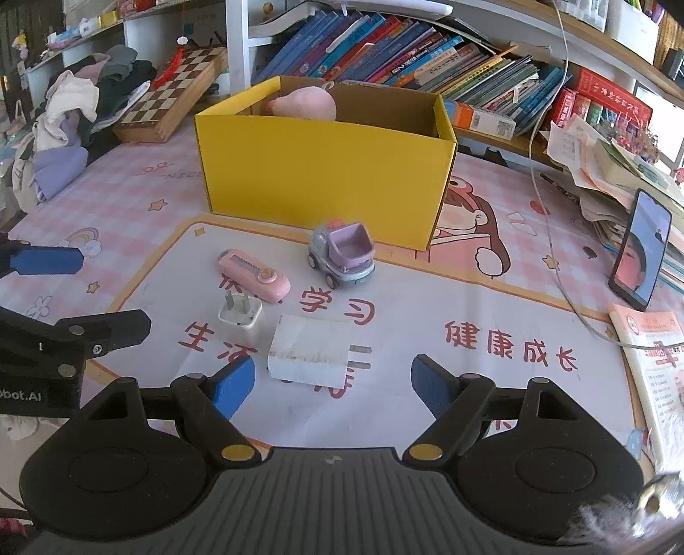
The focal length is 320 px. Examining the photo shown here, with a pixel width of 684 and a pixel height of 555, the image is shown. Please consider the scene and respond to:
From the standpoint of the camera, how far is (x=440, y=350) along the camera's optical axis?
0.23m

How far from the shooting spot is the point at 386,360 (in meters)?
0.22

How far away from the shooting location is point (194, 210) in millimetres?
340

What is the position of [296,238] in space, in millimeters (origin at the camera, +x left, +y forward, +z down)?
(34, 308, -45)

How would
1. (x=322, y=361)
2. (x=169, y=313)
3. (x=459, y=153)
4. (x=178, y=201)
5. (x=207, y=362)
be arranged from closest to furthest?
(x=322, y=361) < (x=207, y=362) < (x=169, y=313) < (x=178, y=201) < (x=459, y=153)

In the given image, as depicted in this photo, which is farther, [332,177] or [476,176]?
[476,176]

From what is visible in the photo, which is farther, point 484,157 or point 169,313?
point 484,157

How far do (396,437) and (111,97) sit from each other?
76.9cm

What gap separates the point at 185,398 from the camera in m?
0.07

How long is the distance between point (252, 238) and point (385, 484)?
0.29 meters

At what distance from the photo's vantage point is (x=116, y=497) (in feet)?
0.12

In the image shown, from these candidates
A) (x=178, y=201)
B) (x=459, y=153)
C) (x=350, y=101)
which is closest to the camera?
(x=178, y=201)

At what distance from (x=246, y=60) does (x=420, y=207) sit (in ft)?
1.64

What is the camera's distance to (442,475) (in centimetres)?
4.7

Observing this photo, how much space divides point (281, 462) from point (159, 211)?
1.216ft

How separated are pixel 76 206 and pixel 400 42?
2.050ft

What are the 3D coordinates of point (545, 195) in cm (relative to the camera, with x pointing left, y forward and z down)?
(-35.2, 42.6, -14.6)

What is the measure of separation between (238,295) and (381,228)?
149 millimetres

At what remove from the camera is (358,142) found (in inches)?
9.36

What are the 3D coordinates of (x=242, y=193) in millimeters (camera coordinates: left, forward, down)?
(90, 304, -92)

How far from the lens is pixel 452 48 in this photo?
44.0 centimetres

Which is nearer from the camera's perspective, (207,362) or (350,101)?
(207,362)

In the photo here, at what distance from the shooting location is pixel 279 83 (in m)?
0.39
